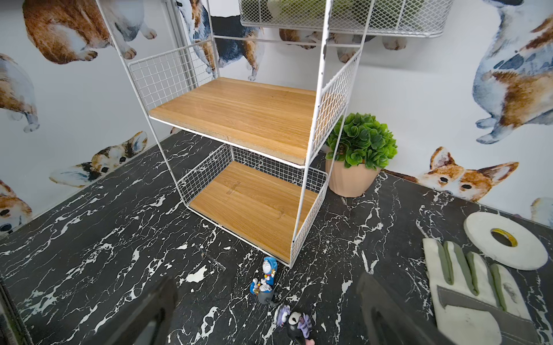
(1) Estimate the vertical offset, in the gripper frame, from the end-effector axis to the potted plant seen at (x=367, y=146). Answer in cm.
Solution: down 3.7
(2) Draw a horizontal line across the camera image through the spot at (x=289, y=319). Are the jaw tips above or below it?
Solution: Above
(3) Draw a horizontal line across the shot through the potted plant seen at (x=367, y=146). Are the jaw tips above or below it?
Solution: Below
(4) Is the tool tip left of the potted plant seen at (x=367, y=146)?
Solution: Yes
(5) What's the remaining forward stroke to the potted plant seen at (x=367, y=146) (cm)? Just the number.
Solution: 30.5
